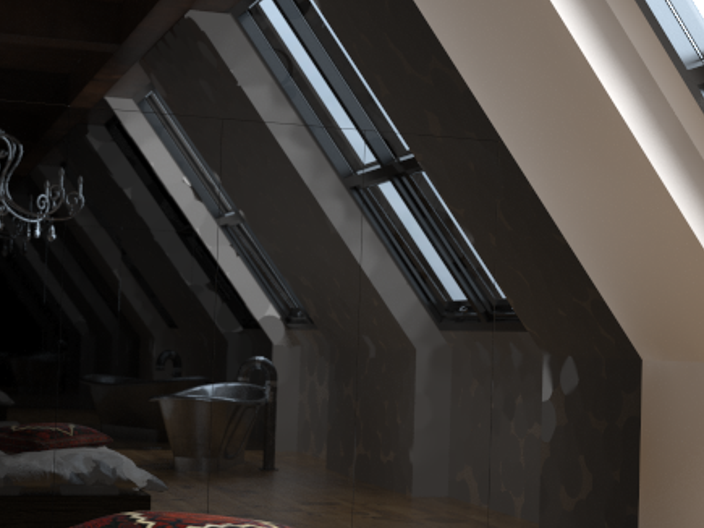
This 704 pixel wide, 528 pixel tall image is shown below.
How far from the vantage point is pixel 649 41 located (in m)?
5.61

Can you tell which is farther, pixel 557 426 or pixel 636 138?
pixel 557 426

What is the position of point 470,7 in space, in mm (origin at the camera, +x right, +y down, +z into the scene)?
(510, -1107, 6193)

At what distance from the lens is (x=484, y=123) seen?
6.70 meters

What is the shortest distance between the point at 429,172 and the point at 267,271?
897 millimetres

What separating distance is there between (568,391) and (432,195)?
114 cm

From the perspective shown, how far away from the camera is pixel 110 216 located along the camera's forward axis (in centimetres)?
614

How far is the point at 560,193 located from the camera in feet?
21.5

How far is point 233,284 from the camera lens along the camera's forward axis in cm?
629

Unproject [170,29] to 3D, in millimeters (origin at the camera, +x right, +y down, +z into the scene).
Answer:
(-787, -1016, 6252)

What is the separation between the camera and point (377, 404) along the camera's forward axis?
648 centimetres

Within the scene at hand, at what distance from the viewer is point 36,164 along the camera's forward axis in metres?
6.05

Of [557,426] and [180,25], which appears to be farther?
[557,426]

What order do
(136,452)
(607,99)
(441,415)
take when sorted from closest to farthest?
(607,99), (136,452), (441,415)

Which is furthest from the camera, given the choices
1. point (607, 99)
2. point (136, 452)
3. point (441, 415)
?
point (441, 415)

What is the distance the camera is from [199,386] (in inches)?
245

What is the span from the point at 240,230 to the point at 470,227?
1093 mm

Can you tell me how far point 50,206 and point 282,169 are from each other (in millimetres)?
1026

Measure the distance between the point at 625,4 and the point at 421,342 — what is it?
183 centimetres

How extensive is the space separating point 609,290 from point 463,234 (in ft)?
2.47

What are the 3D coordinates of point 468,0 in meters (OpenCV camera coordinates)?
(0.50, -1.13, 6.17)

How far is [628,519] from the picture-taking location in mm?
6845

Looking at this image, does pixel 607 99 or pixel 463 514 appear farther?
pixel 463 514
